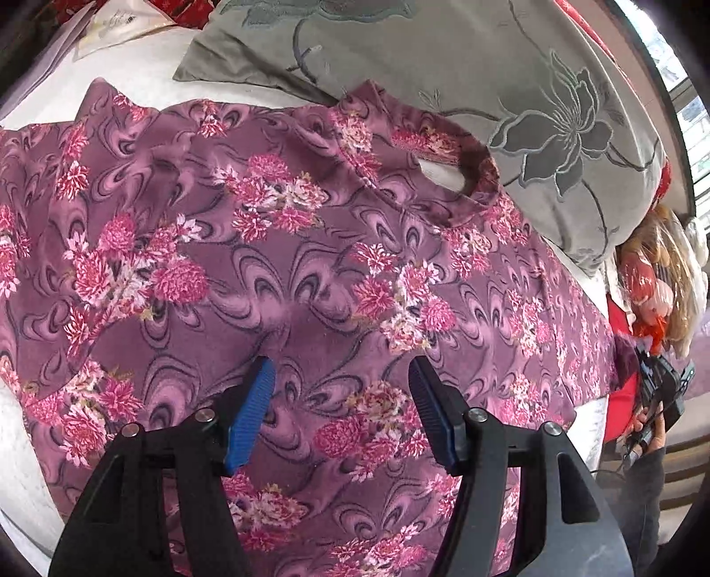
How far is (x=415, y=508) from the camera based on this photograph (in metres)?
0.116

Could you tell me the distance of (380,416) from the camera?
124 mm

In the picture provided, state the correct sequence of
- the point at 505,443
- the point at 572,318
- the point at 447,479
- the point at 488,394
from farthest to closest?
the point at 572,318 → the point at 488,394 → the point at 447,479 → the point at 505,443

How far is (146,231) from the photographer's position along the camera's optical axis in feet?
0.350

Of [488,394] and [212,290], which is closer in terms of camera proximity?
[212,290]

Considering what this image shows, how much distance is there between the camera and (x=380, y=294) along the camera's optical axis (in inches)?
5.55

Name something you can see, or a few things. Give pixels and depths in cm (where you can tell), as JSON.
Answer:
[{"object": "white bed", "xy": [18, 422]}, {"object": "grey flowered pillow", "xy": [510, 89], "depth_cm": 14.5}]

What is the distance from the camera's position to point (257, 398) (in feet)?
0.295

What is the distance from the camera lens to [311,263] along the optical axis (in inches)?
5.27

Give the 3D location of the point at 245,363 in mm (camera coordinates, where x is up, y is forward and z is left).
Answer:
(-32, 112, 44)

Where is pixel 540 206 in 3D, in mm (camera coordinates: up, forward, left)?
(88, 215, -199)

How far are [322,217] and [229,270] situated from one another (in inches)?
2.28

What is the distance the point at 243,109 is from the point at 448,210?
159 millimetres

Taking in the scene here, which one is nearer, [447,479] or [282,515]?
[282,515]

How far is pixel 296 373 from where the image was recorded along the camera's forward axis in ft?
0.391

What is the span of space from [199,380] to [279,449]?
0.047m

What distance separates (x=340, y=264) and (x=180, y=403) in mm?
102

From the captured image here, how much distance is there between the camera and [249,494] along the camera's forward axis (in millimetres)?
93
